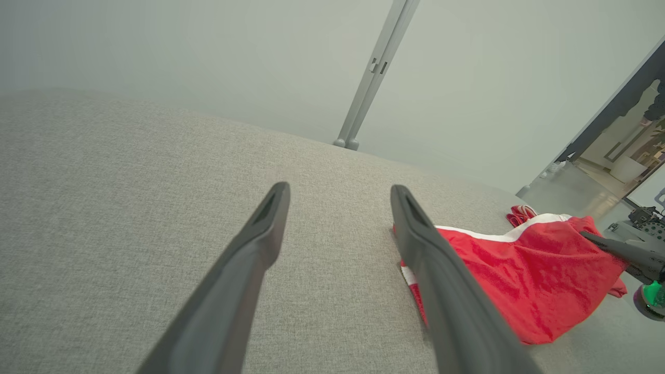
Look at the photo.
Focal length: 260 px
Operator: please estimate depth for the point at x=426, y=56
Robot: It's roughly 70.6 centimeters from the lens.
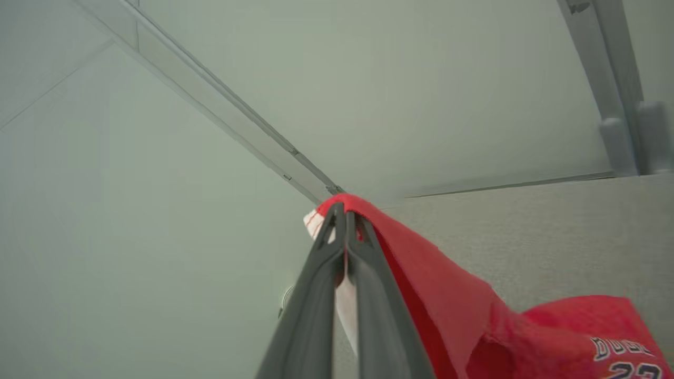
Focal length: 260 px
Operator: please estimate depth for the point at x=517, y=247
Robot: It's roughly 31.7 centimeters from the lens.
